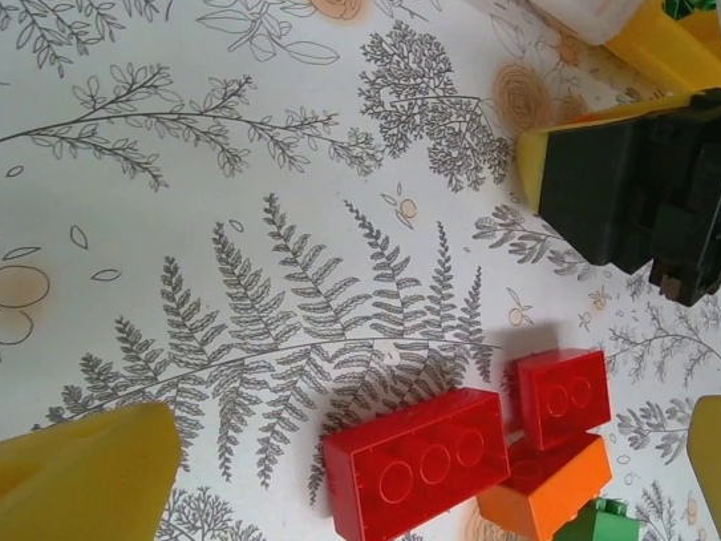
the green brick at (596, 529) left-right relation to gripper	right
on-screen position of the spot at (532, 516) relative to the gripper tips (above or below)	below
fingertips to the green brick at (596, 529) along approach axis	63 millimetres
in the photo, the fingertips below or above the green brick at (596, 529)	above
